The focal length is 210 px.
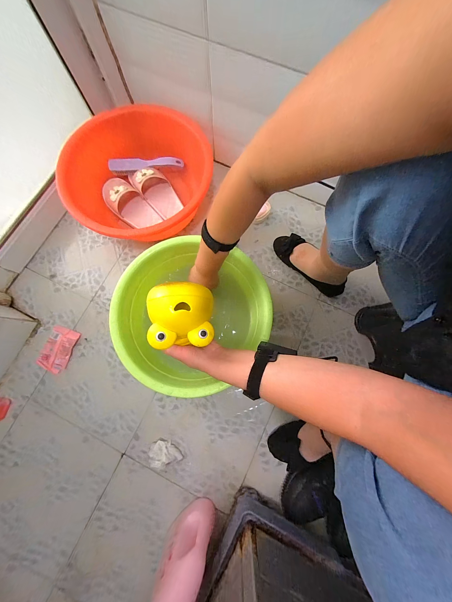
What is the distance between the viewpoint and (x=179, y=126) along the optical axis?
587mm

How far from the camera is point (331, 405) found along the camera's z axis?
25.3 cm

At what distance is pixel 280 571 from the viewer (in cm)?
36.0

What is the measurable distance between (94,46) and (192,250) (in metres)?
0.551

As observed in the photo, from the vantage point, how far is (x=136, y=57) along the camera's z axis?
0.522 m

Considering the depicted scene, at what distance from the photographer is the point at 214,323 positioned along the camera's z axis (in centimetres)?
53.7

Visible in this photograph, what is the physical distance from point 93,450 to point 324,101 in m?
0.787

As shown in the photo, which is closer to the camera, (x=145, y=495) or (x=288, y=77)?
(x=288, y=77)

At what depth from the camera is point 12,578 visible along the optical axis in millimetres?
488

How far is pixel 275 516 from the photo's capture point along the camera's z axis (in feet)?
1.502

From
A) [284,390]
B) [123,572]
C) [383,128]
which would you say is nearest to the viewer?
[383,128]

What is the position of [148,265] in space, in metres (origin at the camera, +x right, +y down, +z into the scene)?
(-0.188, -0.086, 0.509)

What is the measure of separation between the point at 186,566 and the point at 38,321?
2.209 feet

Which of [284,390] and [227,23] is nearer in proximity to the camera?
[284,390]

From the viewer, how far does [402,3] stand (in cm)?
12.8

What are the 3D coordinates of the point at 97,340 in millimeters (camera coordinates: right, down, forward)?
(-368, 113, 595)

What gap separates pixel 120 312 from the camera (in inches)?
18.64

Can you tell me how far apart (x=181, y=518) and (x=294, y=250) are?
0.711 metres

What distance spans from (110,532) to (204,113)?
3.630ft

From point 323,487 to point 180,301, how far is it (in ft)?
1.730

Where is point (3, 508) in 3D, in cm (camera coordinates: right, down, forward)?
(-55.8, 52.0, 52.1)

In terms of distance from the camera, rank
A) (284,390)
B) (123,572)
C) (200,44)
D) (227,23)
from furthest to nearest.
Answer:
(123,572), (200,44), (227,23), (284,390)

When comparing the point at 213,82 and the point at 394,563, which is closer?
the point at 394,563
